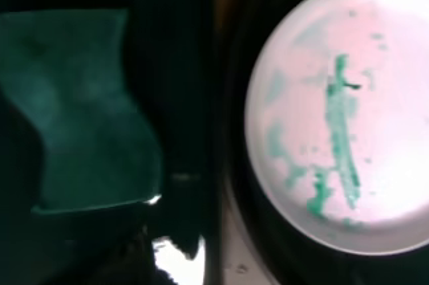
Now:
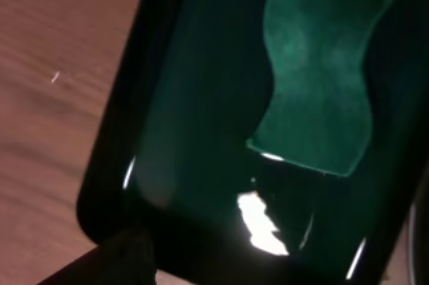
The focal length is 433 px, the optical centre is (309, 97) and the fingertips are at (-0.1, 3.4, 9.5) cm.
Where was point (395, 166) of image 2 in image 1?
[202, 167]
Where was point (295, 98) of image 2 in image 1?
[66, 145]
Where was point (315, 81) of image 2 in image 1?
[79, 121]
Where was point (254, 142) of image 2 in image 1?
[42, 206]
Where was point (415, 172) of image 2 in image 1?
[217, 166]
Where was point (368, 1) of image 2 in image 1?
[100, 26]
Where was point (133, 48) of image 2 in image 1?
out of view
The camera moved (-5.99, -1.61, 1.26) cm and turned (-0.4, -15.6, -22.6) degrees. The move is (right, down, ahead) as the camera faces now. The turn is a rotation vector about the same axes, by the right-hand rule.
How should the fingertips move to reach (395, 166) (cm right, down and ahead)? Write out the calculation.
Match in image 1: (202, 167)
Lens distortion: small
Without the rotation = (202, 167) rotated by (0.4, 15.6, 22.6) degrees = (302, 139)
Disparity in x = 302 − 395 = -93 px
Pixels from centre = 302 − 309 = -7 px
Depth = (focal length × move right − pixels from centre × move ahead) ÷ disparity = (433 × (-5.99) − (-7) × 1.26) ÷ (-93) = (-2593.67 − (-8.82)) ÷ (-93) = -2584.85 ÷ (-93) = 27.8 cm
Right of the camera = (x − centre x) × depth ÷ focal length = (395 − 309) × 27.8 ÷ 433 = 5.5 cm
Down from the camera = (y − centre y) × depth ÷ focal length = (166 − 97) × 27.8 ÷ 433 = 4.4 cm
From the fingertips = (right, down, depth) − fingertips = (5.5, 4.4, 27.8) − (-0.1, 3.4, 9.5) = (5.6, 1.0, 18.3) cm
If I closed now, would that point be between the fingertips? no
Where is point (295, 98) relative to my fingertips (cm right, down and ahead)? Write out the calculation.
Match in image 1: (66, 145)
Lens distortion: small
Without the rotation = (66, 145) rotated by (0.4, 15.6, 22.6) degrees = (202, 72)
Disparity in x = 202 − 295 = -93 px
Pixels from centre = 202 − 309 = -107 px
Depth = (focal length × move right − pixels from centre × move ahead) ÷ disparity = (433 × (-5.99) − (-107) × 1.26) ÷ (-93) = (-2593.67 − (-134.82)) ÷ (-93) = -2458.85 ÷ (-93) = 26.4 cm
Right of the camera = (x − centre x) × depth ÷ focal length = (295 − 309) × 26.4 ÷ 433 = -0.9 cm
Down from the camera = (y − centre y) × depth ÷ focal length = (98 − 97) × 26.4 ÷ 433 = 0.1 cm
From the fingertips = (right, down, depth) − fingertips = (-0.9, 0.1, 26.4) − (-0.1, 3.4, 9.5) = (-0.8, -3.3, 16.9) cm
If I closed now, would that point be between the fingertips? no
